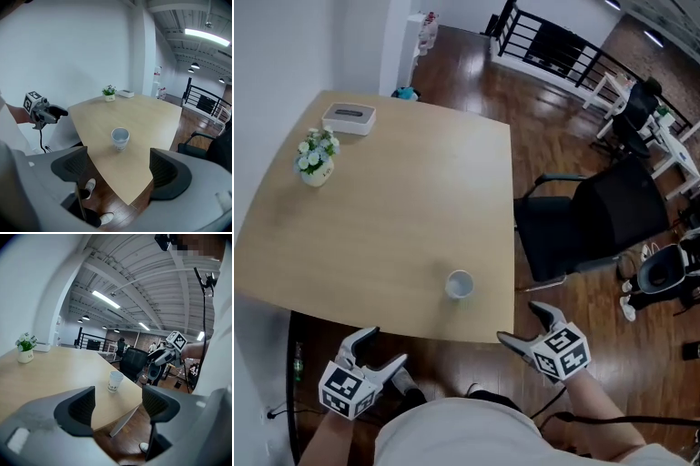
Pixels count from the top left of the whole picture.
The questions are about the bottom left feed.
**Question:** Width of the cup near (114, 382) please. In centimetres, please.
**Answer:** 6.3 cm

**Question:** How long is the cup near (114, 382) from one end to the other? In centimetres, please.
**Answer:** 11.9 cm

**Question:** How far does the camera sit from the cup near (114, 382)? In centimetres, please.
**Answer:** 31.9 cm

